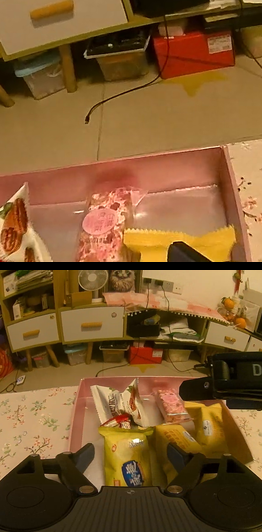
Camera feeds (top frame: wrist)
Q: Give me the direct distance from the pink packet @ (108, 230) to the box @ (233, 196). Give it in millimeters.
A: 91 mm
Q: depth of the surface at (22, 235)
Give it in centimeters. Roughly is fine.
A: 24 cm
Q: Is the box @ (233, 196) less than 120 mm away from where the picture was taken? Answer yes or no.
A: no
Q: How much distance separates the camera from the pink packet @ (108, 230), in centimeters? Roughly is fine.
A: 23 cm
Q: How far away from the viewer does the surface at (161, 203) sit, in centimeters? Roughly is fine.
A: 28 cm
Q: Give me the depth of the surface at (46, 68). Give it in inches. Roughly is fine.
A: 40 in
